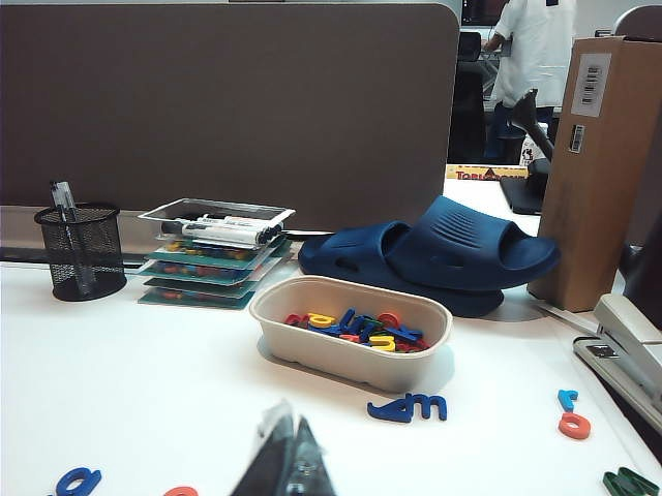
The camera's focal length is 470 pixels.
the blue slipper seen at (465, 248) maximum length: 15 cm
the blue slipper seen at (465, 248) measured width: 9 cm
